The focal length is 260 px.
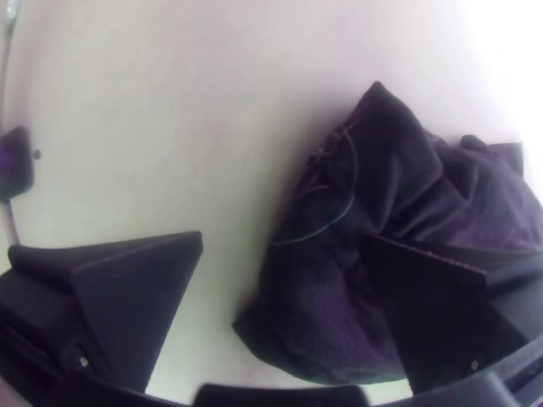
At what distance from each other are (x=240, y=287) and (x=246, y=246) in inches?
1.03

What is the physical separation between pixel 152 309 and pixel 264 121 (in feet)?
0.356

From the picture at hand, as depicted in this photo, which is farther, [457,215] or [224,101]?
[224,101]

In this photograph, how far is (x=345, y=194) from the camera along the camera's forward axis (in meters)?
0.093

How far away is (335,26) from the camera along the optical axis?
13.6 cm

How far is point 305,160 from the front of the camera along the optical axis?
0.143 meters

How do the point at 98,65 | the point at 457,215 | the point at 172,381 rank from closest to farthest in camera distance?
the point at 457,215, the point at 98,65, the point at 172,381

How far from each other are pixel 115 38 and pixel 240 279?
0.171m

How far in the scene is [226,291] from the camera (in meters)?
0.145

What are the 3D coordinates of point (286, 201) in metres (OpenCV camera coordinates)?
(0.009, -0.001, 0.144)

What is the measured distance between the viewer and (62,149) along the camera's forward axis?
12.3cm

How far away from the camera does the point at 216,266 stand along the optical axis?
0.469ft

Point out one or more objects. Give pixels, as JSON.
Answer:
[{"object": "shirt", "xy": [351, 301]}]

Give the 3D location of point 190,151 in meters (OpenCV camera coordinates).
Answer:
(-0.044, -0.028, 0.134)

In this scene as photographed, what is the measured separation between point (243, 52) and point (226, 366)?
202mm

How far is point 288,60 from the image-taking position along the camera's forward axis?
135 mm

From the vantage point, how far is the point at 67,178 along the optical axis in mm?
126

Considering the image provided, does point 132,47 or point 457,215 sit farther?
point 132,47
